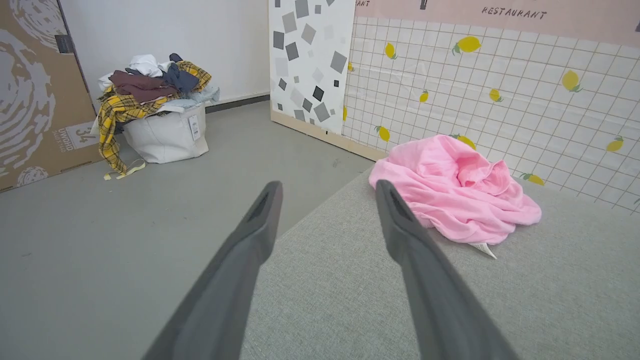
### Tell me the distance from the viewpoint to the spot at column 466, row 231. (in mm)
291mm from the camera.

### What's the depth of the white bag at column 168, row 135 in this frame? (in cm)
Approximately 110.9cm.

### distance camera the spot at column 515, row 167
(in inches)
It's roughly 33.8in from the lens.

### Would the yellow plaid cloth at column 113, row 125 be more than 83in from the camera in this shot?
No

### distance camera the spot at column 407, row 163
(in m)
Roughly 0.370m.

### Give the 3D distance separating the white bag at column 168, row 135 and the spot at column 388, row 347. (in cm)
roughly 121.2cm

